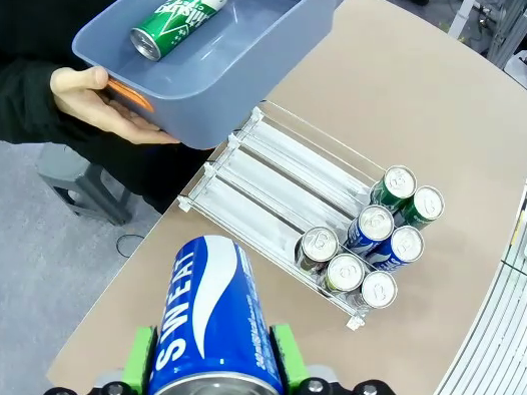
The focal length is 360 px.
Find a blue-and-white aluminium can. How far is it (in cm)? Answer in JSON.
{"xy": [215, 391], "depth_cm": 10.6}
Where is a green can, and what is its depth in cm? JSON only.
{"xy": [396, 187], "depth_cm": 47.5}
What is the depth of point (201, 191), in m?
0.66
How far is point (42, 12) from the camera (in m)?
0.37
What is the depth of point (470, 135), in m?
0.62
